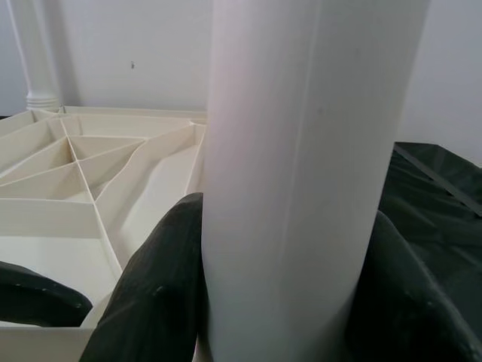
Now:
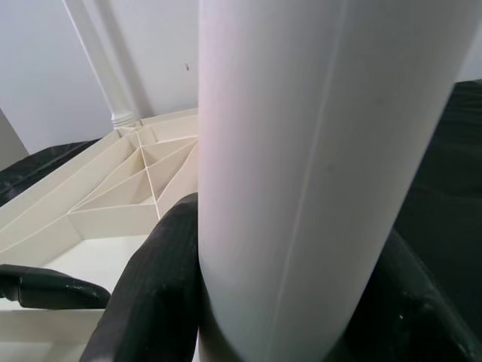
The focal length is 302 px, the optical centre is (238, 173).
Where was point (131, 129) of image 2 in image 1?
[52, 114]
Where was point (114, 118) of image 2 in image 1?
[30, 96]
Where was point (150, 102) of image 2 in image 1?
[79, 92]
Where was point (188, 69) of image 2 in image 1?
[133, 67]
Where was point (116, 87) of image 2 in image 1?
[41, 63]
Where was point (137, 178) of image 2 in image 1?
[63, 171]
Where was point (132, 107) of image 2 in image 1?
[57, 91]
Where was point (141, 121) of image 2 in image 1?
[65, 108]
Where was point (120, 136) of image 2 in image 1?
[34, 120]
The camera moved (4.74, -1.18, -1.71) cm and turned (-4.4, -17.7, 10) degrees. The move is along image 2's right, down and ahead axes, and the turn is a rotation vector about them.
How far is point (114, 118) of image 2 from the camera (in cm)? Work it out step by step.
Match in image 1: (30, 96)
Lens distortion: small
Without the rotation = (30, 96) rotated by (4.4, 17.7, -10) degrees = (134, 109)
Shift in x = 134 - 114 = 20 px
Pixels from centre = 134 - 238 = -104 px
Depth = (focal length · move right - pixels from centre · move ahead) / shift = (302 · 4.74 - (-104) · (-1.71)) / 20 = (1431.48 - 177.84) / 20 = 1253.64 / 20 = 62.7 cm
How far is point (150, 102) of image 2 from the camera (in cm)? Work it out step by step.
Match in image 1: (79, 92)
Lens distortion: small
Without the rotation = (79, 92) rotated by (4.4, 17.7, -10) degrees = (170, 96)
Shift in x = 170 - 150 = 20 px
Pixels from centre = 170 - 238 = -68 px
Depth = (focal length · move right - pixels from centre · move ahead) / shift = (302 · 4.74 - (-68) · (-1.71)) / 20 = (1431.48 - 116.28) / 20 = 1315.2 / 20 = 65.8 cm
